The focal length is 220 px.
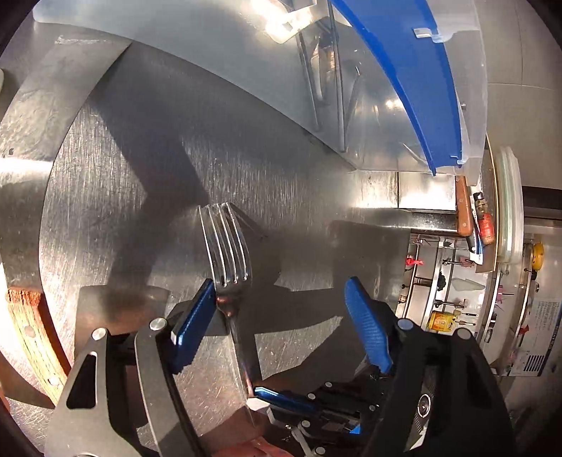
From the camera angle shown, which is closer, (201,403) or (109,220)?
(109,220)

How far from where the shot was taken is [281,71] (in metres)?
0.15

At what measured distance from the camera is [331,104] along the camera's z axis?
0.637 feet

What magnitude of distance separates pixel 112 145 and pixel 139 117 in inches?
0.83

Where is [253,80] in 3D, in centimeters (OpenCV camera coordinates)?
(-2.0, -10.6, 13.1)

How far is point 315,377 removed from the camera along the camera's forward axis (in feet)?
0.73

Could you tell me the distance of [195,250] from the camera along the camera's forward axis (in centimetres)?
11.7

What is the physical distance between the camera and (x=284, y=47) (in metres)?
0.15

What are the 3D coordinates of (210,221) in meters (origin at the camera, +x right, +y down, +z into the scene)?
(-0.040, -0.004, 0.121)

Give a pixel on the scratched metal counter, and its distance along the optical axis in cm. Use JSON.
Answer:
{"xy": [114, 197], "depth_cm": 8.3}

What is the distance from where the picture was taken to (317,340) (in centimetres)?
21.3

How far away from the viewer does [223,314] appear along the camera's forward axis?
0.13m

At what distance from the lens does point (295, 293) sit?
0.591 feet

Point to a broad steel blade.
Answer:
(28, 147)

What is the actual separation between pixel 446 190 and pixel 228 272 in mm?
372

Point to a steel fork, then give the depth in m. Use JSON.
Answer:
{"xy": [227, 254], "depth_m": 0.123}

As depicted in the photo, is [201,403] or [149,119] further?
[201,403]

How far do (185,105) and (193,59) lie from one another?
3.5 centimetres

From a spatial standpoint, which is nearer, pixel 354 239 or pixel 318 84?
pixel 318 84
